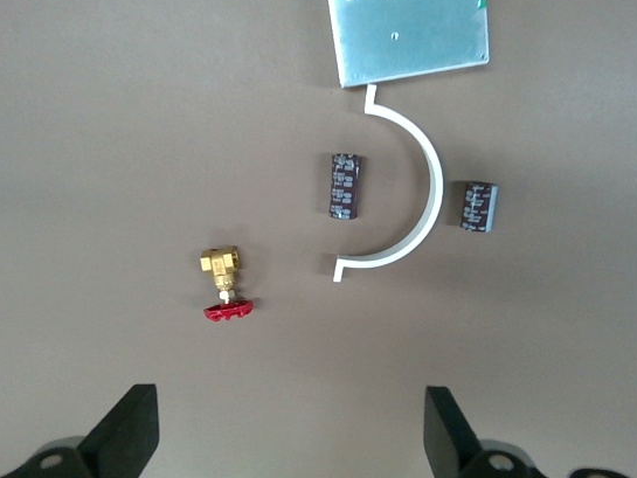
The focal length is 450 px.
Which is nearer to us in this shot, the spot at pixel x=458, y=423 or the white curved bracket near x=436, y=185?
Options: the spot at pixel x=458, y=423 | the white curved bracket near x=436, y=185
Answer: the spot at pixel x=458, y=423
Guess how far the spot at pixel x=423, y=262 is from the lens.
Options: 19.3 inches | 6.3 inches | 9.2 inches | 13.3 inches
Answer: 19.3 inches
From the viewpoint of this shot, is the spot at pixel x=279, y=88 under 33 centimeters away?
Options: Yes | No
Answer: No
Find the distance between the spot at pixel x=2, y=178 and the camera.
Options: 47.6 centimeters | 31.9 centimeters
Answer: 47.6 centimeters
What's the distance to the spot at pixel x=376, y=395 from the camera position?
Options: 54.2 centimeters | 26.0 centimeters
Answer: 54.2 centimeters
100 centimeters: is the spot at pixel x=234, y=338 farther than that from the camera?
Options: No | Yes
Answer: No
